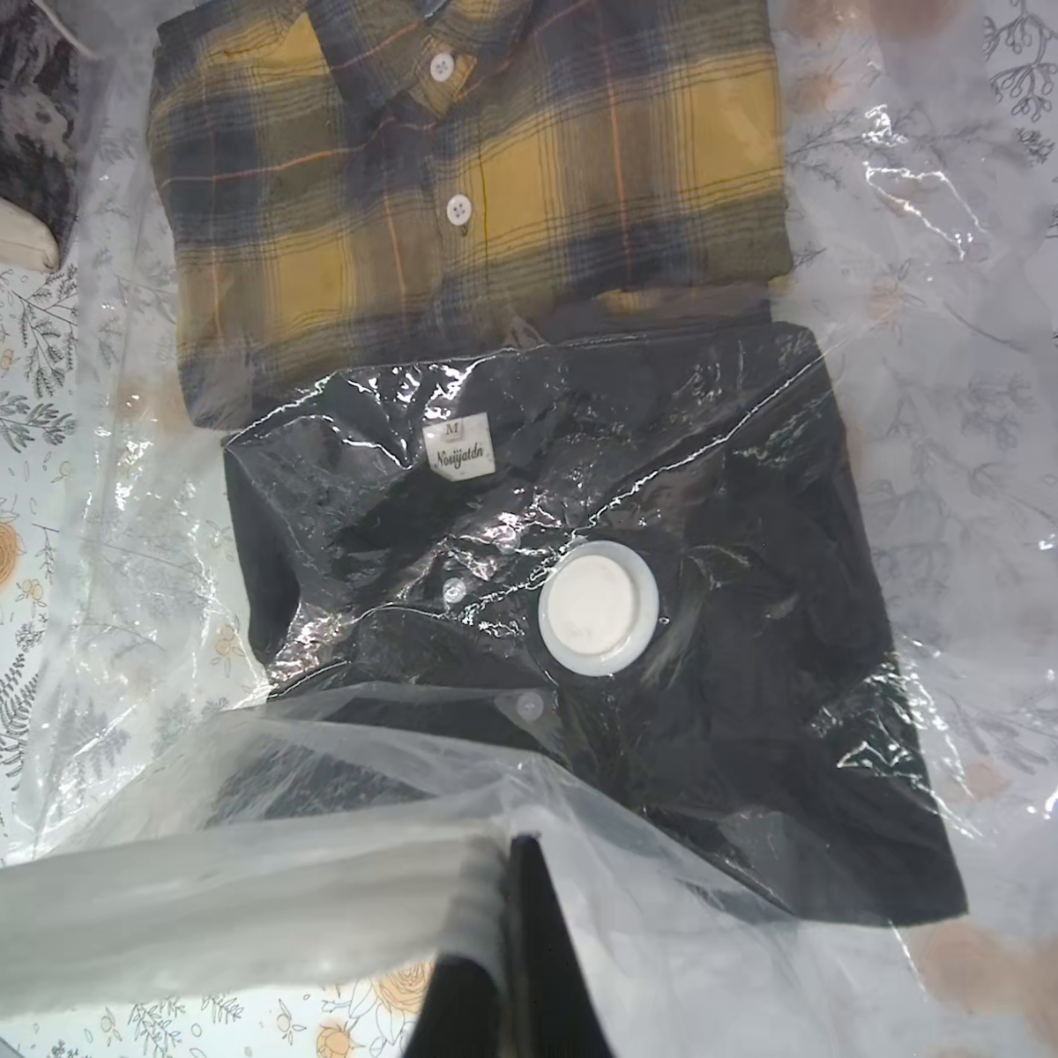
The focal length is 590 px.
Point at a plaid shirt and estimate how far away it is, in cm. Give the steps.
Pixel: (466, 184)
Edge pixels: (169, 221), (781, 142)
Span in the image = √((781 - 169)² + (221 - 142)²) = 617 px
Physical span ≈ 31.0 cm
Distance = focal length × physical span / span in the image = 590 × 31.0 / 617 = 29.6 cm
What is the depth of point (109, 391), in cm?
39.2
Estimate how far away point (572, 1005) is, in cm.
6.4
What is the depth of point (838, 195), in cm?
27.8
